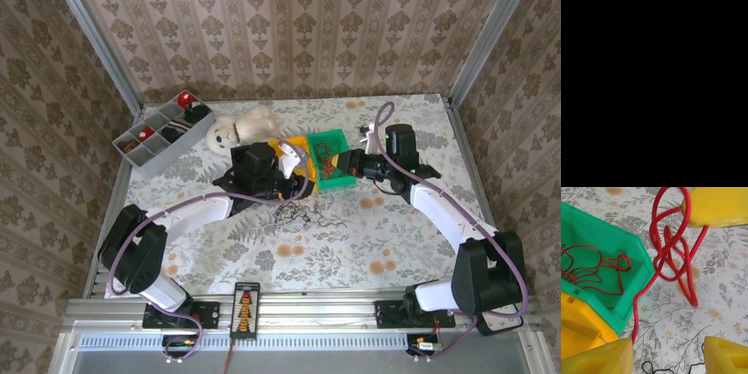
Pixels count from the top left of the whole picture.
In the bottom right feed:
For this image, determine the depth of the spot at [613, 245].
About 27.6 centimeters.
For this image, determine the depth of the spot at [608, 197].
About 42.4 centimeters.
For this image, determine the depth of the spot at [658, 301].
About 29.6 centimeters.
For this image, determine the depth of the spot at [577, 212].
About 26.1 centimeters.
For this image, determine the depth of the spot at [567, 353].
About 22.5 centimeters.
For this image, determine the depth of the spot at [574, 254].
About 30.7 centimeters.
